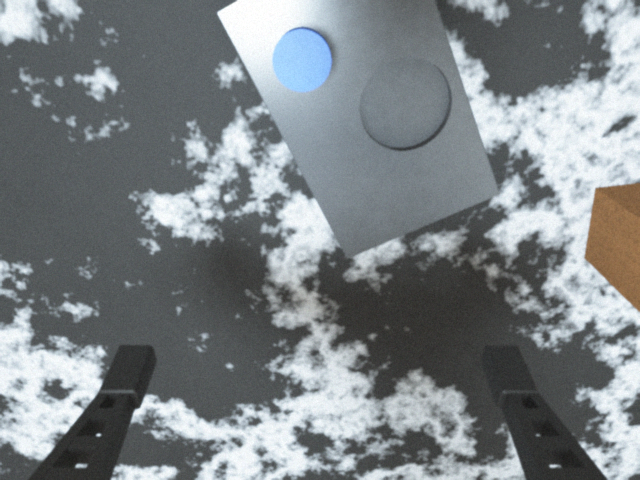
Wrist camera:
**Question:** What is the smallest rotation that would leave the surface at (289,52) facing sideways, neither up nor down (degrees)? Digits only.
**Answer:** 90

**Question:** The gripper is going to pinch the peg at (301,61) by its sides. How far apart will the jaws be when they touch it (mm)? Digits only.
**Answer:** 21

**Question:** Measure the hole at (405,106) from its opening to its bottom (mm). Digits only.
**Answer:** 5

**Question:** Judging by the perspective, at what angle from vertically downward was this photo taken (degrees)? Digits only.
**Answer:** 27

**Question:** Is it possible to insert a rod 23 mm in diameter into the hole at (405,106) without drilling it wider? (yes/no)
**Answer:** yes

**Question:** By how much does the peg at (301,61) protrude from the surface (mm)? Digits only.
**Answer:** 13

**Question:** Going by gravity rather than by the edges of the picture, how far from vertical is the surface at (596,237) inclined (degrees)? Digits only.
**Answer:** 0

